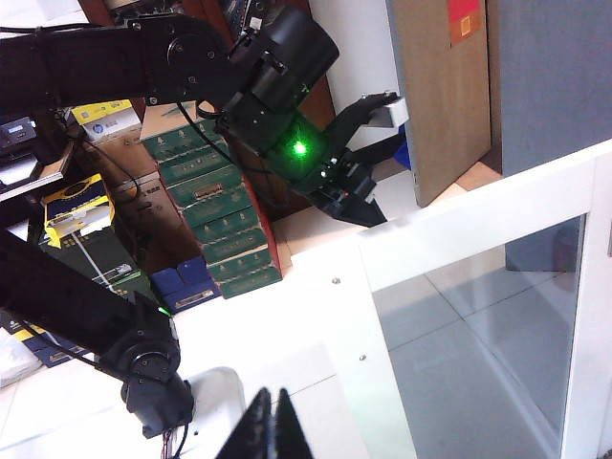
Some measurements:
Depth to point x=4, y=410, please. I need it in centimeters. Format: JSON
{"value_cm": 154.4}
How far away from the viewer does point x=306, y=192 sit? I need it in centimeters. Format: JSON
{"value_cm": 40.0}
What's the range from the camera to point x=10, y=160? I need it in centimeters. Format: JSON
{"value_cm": 154.6}
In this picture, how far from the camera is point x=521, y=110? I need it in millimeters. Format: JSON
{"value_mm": 1208}
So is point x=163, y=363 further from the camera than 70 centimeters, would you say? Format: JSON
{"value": false}
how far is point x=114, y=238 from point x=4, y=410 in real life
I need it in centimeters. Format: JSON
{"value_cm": 74.7}
